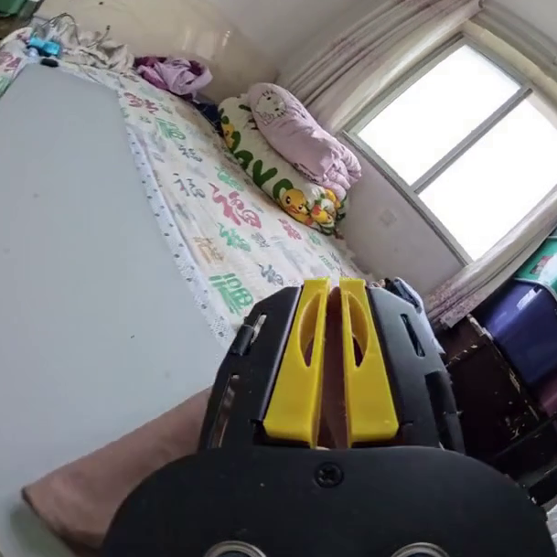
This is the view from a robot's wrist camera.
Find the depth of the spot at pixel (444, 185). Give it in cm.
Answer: 162.5
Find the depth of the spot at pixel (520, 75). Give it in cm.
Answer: 110.3
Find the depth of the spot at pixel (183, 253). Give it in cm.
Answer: 57.1
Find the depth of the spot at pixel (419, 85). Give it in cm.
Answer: 164.5
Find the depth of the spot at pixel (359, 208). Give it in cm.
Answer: 178.7
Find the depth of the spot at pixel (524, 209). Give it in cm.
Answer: 127.9
